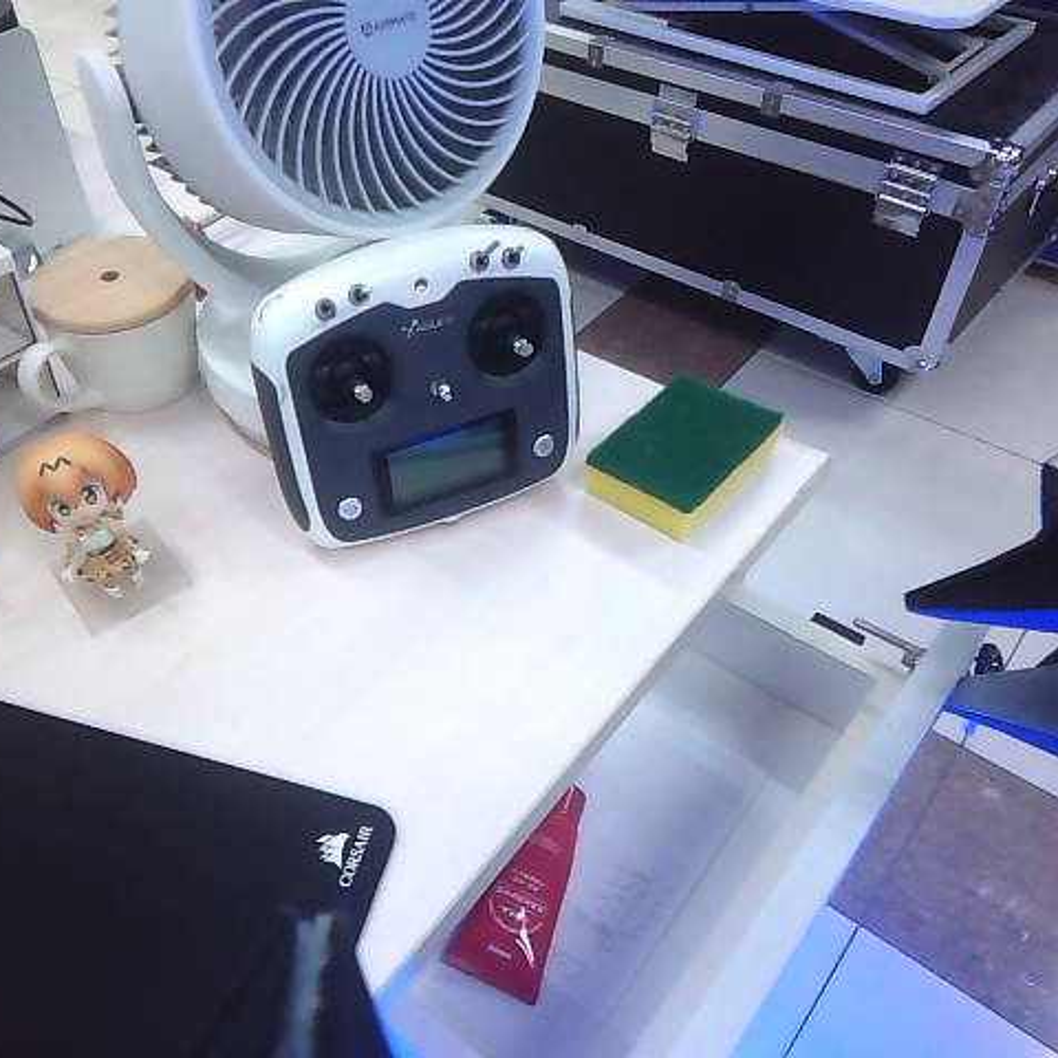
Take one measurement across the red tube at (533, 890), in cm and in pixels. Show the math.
Real size ≈ 12.3 cm
Opposite edges: (489, 981), (583, 791)
Apparent size = √((583 − 489)² + (981 − 791)²) = 212 px
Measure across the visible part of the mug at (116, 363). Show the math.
Real size ≈ 11.2 cm
Opposite edges: (21, 385), (195, 346)
Apparent size = √((195 − 21)² + (385 − 346)²) = 178 px
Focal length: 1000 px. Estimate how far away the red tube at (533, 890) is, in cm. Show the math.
Distance from the camera = focal length × real size / apparent size = 1000 × 12.3 / 212 = 58.0 cm
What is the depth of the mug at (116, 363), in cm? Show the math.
Distance from the camera = focal length × real size / apparent size = 1000 × 11.2 / 178 = 62.9 cm
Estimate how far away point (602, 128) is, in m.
1.889
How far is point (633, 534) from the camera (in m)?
0.570
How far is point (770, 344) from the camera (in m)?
1.968
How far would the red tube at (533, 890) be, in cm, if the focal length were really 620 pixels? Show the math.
Distance from the camera = focal length × real size / apparent size = 620 × 12.3 / 212 = 36.0 cm
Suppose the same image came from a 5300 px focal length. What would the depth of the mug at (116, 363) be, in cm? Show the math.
Distance from the camera = focal length × real size / apparent size = 5300 × 11.2 / 178 = 333.5 cm
